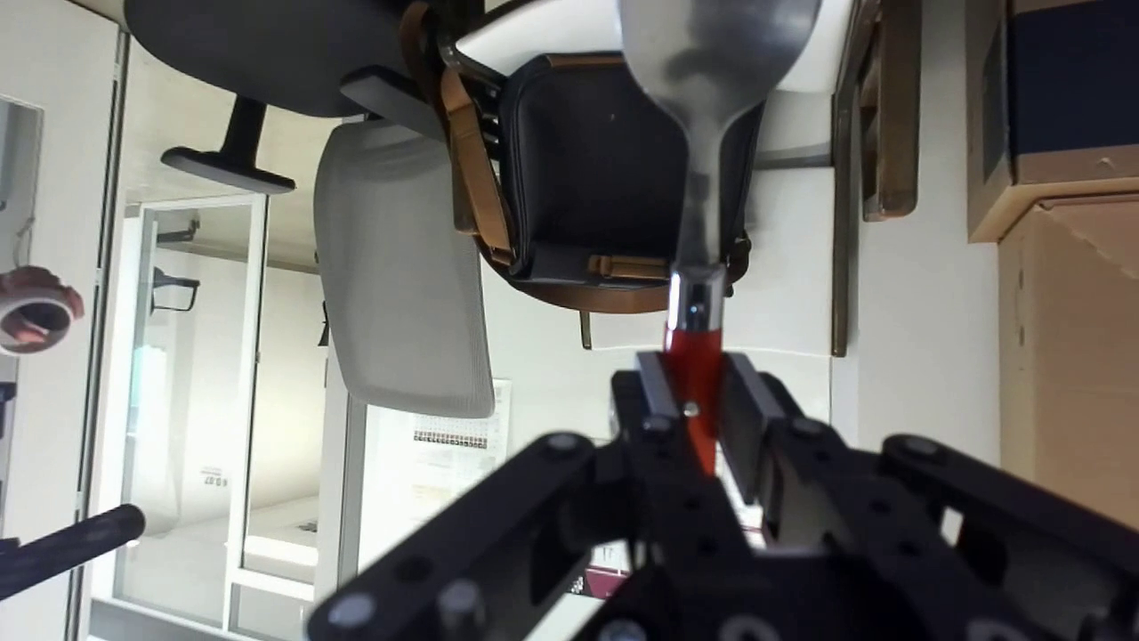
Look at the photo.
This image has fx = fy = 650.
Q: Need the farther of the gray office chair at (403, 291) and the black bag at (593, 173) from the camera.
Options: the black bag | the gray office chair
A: the gray office chair
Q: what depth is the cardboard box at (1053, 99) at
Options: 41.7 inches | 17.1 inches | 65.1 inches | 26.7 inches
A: 26.7 inches
